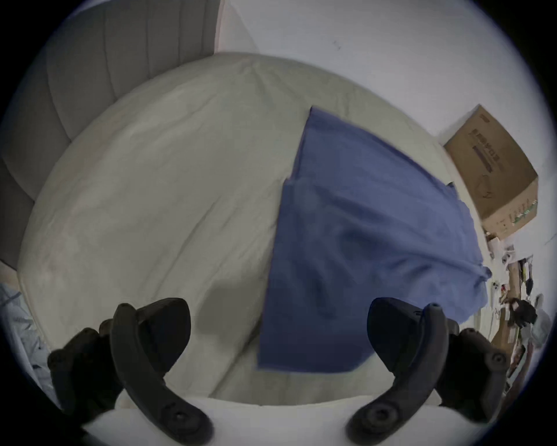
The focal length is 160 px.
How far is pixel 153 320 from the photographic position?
46mm

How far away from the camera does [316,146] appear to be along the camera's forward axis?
194mm

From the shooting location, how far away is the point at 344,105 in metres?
0.32

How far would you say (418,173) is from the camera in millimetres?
255

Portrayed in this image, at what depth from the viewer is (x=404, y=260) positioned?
14.6 cm

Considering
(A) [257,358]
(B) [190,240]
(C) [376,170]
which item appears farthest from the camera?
(C) [376,170]

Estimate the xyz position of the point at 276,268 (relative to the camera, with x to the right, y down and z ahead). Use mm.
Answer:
(-1, 32, 117)

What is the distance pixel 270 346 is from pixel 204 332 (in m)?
0.04

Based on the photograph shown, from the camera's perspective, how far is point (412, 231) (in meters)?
0.17

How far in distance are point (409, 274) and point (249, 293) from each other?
6.61 inches

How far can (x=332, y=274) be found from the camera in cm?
12.2

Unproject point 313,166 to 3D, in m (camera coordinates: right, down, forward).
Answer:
(0.038, -0.064, 0.174)

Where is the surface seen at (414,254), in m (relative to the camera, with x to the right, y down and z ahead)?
(0.164, 0.037, 0.154)

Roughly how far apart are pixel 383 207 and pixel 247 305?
0.18 metres

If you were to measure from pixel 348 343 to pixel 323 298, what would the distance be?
44 mm

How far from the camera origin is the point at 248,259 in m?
0.12

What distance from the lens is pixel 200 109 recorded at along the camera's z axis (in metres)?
0.19

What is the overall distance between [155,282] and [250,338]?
7.8 centimetres

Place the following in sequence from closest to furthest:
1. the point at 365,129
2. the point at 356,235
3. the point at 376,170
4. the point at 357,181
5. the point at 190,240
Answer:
the point at 190,240 < the point at 356,235 < the point at 357,181 < the point at 376,170 < the point at 365,129

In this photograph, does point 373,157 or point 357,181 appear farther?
point 373,157

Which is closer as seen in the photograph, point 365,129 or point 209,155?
point 209,155

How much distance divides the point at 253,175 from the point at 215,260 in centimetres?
8.6

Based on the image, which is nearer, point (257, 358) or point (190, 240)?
point (257, 358)
